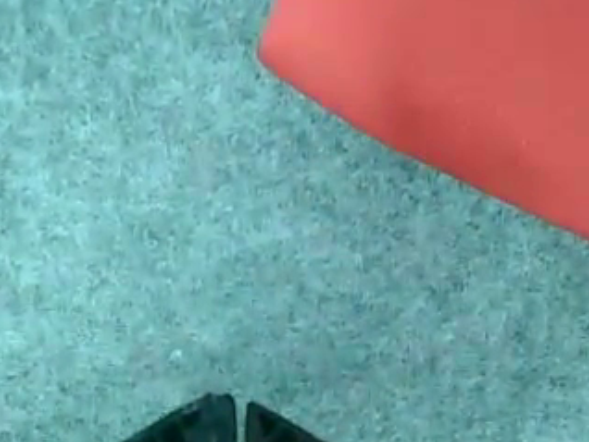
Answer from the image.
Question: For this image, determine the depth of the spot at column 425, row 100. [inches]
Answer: 6.5 in

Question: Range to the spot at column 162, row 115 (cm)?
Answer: 19.7 cm

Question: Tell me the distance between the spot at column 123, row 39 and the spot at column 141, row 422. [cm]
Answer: 10.2 cm

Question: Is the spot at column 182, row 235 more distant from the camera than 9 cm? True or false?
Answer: true

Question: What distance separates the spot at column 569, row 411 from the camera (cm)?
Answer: 22.4 cm

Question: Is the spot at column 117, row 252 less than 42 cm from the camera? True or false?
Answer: true

